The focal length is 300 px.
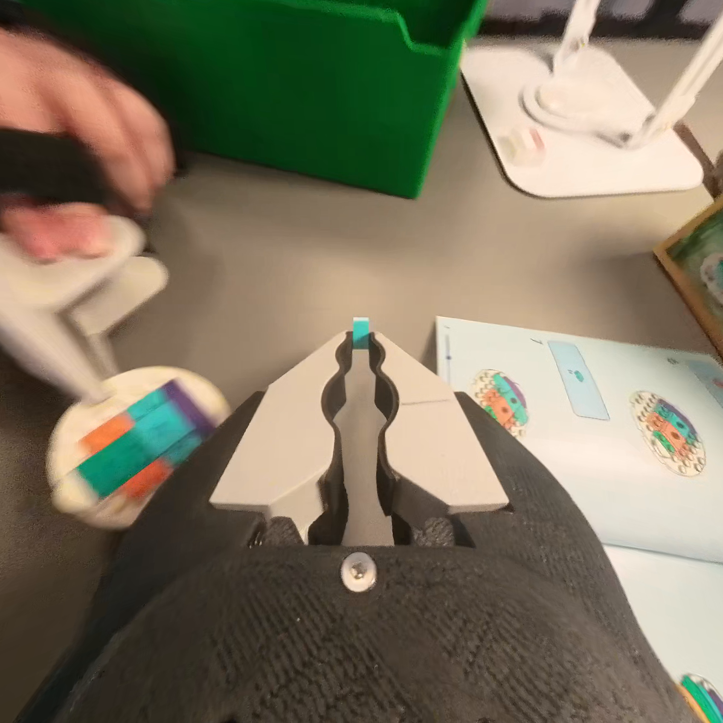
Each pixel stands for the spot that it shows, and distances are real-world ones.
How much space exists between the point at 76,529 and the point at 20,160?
0.520ft

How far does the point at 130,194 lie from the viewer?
5.96 inches

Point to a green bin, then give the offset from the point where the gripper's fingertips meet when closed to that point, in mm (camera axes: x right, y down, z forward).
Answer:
(273,98), offset (-57, -158, 45)

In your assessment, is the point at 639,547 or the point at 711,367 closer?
the point at 639,547

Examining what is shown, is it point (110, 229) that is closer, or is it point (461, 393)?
point (461, 393)

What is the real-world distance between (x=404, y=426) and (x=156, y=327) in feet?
0.607

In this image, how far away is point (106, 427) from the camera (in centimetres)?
12.0

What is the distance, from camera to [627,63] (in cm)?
33.0

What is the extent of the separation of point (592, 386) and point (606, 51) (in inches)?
16.66

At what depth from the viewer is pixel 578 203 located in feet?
0.799

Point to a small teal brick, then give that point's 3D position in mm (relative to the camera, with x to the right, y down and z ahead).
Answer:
[360, 332], at (0, -14, 144)

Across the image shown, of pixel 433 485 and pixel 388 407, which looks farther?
pixel 388 407

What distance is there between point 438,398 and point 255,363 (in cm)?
12.8

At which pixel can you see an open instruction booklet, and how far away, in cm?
[586, 450], 14.5 cm

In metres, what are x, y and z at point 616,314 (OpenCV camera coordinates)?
(0.170, -0.031, 0.201)

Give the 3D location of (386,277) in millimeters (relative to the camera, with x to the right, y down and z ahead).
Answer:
(18, -59, 212)

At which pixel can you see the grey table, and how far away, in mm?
[293,273], 212 mm

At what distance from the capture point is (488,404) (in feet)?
0.517

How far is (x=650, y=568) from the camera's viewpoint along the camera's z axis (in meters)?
0.141

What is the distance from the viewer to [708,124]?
0.944 feet

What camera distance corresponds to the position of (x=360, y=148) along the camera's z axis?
8.40 inches
